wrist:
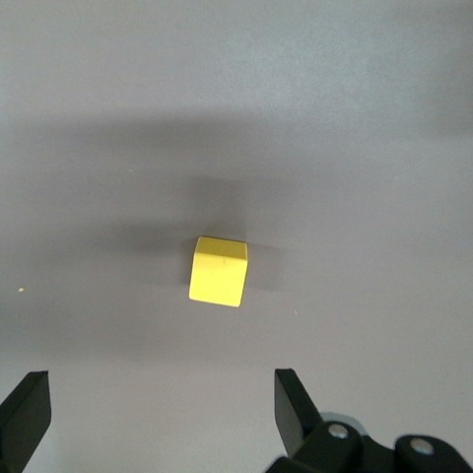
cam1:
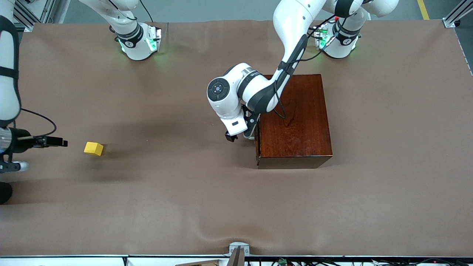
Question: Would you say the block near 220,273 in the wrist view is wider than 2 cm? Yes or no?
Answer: Yes

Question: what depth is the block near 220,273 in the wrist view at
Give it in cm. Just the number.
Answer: 35.8

